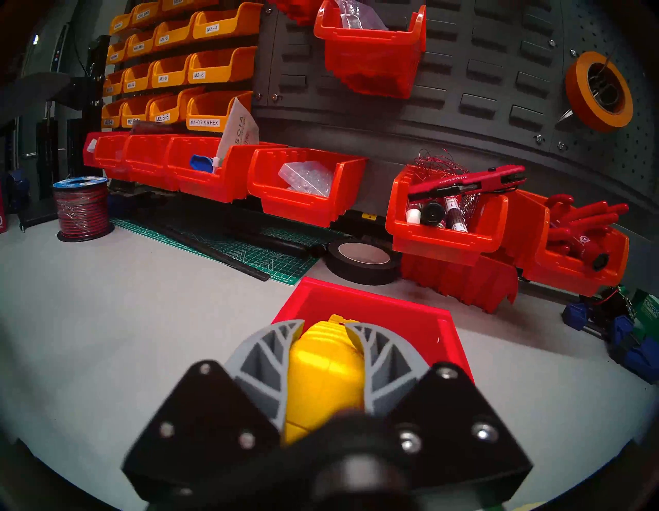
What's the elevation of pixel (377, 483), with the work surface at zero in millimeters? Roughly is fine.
114mm
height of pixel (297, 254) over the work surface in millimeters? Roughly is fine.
0mm
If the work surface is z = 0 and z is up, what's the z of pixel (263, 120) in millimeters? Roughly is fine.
192mm
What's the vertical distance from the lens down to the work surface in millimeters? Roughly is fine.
168mm
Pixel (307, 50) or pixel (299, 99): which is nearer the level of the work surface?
pixel (299, 99)
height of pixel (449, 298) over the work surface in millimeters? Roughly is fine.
0mm
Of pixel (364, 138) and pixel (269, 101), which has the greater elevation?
pixel (269, 101)
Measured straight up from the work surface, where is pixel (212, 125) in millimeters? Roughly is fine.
173mm
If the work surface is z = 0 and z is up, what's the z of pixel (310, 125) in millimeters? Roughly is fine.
192mm
